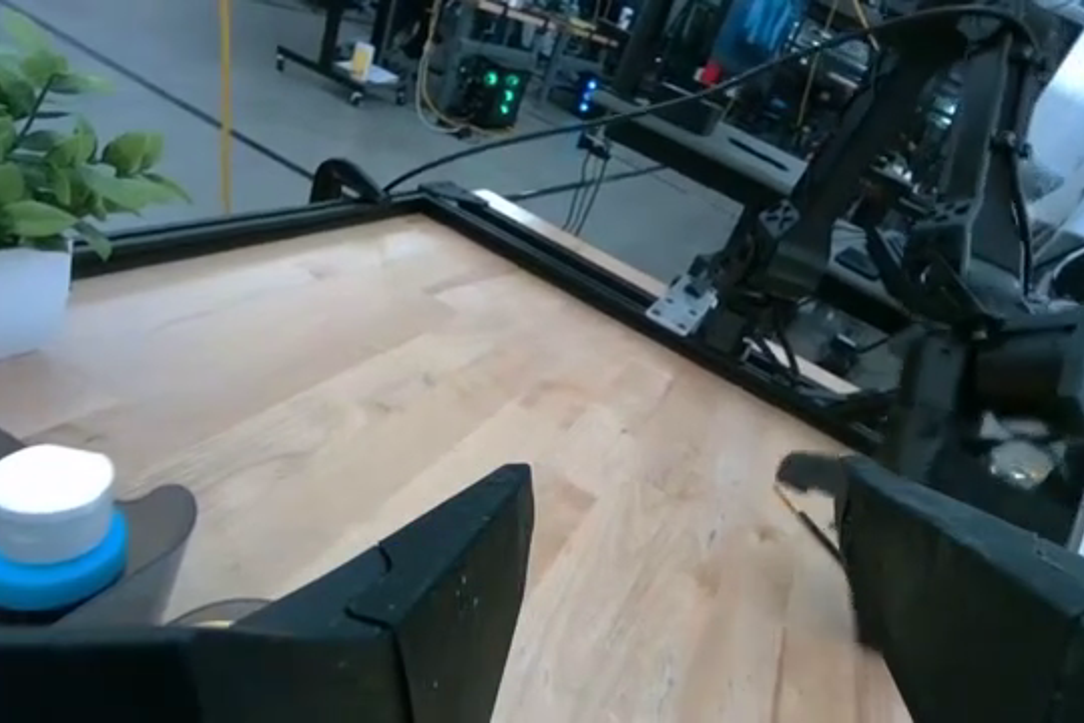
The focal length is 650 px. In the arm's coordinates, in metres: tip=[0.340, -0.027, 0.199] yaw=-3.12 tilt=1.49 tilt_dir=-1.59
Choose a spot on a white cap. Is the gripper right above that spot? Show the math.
White cap: pixel (51, 527)
Going straight down, the gripper lands: below the picture
Gap right in the picture ≈ -0.126 m
Gap up in the picture ≈ 0.045 m
Picture right, in the arm's axes = (cos(yaw), sin(yaw)) = (cos(-3.12), sin(-3.12)) = (-1.000, -0.022)
Picture up, in the arm's axes = (-sin(yaw), cos(yaw)) = (0.022, -1.000)
Move = gap right · picture right + gap up · picture up = -0.126 · (-1.000, -0.022) + 0.045 · (0.022, -1.000) = (0.127, -0.042) m
Goal = tip + move = (0.340, -0.027) + (0.127, -0.042) = (0.467, -0.069) m
Length of the move = √(0.127² + (-0.042)²) = 0.134 m
Lined up (within 0.02 m)? 0.134 ≥ 0.02, so no
